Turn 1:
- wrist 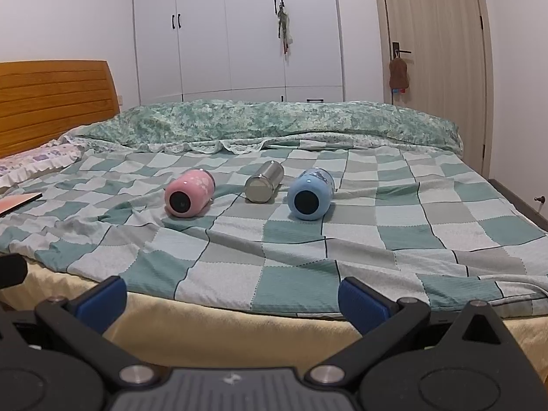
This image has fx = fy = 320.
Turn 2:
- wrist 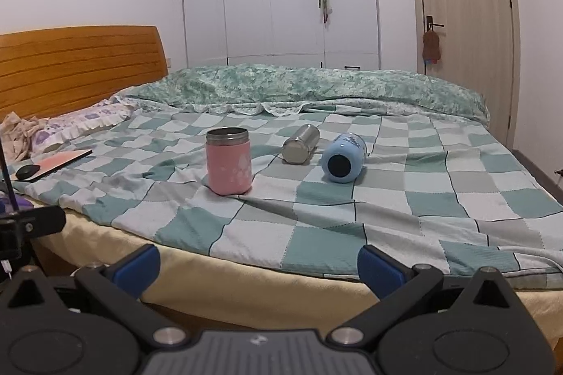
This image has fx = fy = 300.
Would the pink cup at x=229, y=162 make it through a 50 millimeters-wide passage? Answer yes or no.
No
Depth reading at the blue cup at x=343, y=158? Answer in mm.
543
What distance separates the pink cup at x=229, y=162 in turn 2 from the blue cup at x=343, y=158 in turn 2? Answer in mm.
207
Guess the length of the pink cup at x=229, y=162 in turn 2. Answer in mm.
125
